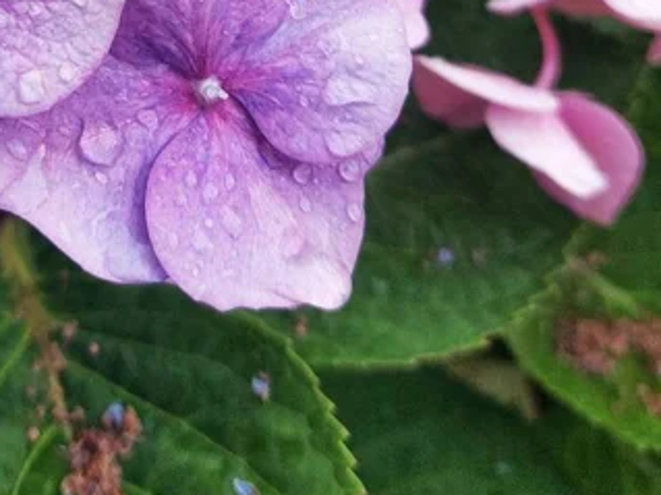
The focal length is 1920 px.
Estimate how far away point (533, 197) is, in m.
0.256
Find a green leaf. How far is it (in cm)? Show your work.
Location: (458, 201)
Edge pixels: (384, 363), (533, 32)
Apparent size = sqrt((533 - 384)**2 + (363 - 32)**2) = 363 px
Physical size ~ 4.8 cm
Depth = focal length * physical size / apparent size = 1920 * 4.8 / 363 = 25.4 cm
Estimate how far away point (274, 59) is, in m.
0.194
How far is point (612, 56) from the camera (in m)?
0.266
